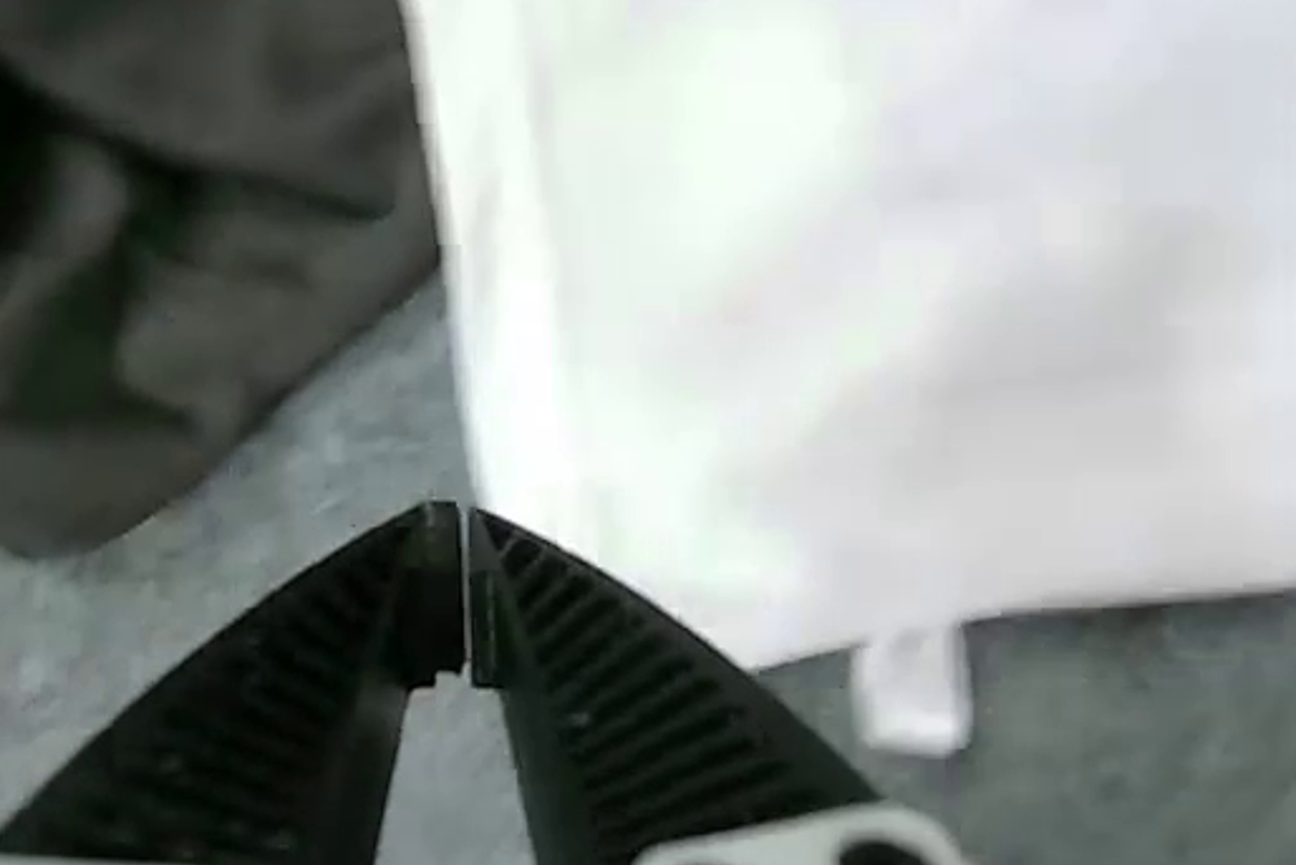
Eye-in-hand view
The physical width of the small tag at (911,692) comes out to 2 centimetres.
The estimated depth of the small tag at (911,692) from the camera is 20 centimetres.
